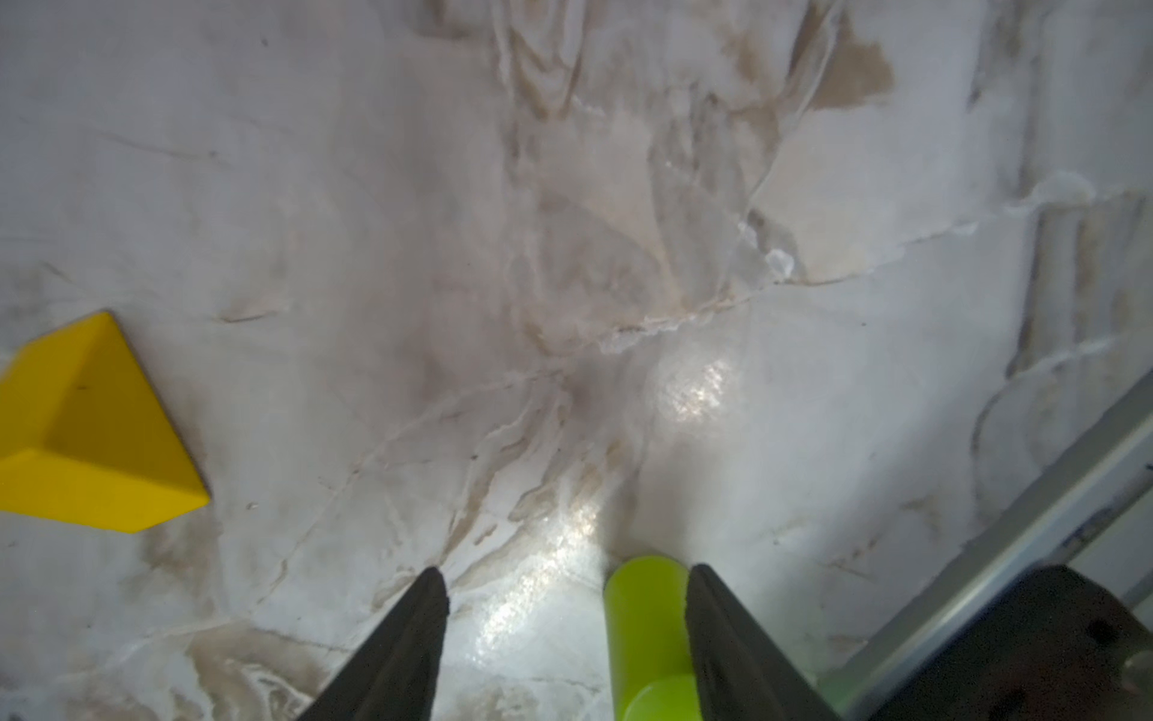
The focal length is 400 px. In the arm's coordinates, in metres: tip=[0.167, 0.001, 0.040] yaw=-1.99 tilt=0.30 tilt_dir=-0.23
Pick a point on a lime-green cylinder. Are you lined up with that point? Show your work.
Lime-green cylinder: at (649, 623)
Where the gripper would land: (568, 515)
Offset right in the image ≈ 0.022 m
Offset up in the image ≈ -0.017 m
Image right, in the arm's axes = (cos(yaw), sin(yaw)) = (cos(-1.99), sin(-1.99)) = (-0.407, -0.913)
Image up, in the arm's axes = (-sin(yaw), cos(yaw)) = (0.913, -0.407)
Move = offset right * image right + offset up * image up = 0.022 * (-0.407, -0.913) + (-0.017) * (0.913, -0.407) = (-0.024, -0.013) m
New position = tip + move = (0.167, 0.001) + (-0.024, -0.013) = (0.143, -0.012) m
Length of the move = sqrt((-0.024)^2 + (-0.013)^2) = 0.027 m
Lined up (within 0.02 m)? 0.027 >= 0.02, so no
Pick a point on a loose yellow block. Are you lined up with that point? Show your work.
Loose yellow block: at (87, 430)
Where the gripper would land: (568, 515)
Offset right in the image ≈ -0.116 m
Offset up in the image ≈ 0.032 m
Image right, in the arm's axes = (cos(yaw), sin(yaw)) = (cos(-1.99), sin(-1.99)) = (-0.407, -0.913)
Image up, in the arm's axes = (-sin(yaw), cos(yaw)) = (0.913, -0.407)
Move = offset right * image right + offset up * image up = -0.116 * (-0.407, -0.913) + 0.032 * (0.913, -0.407) = (0.076, 0.093) m
New position = tip + move = (0.167, 0.001) + (0.076, 0.093) = (0.243, 0.094) m
Length of the move = sqrt(0.076^2 + 0.093^2) = 0.120 m
Lined up (within 0.02 m)? 0.120 >= 0.02, so no
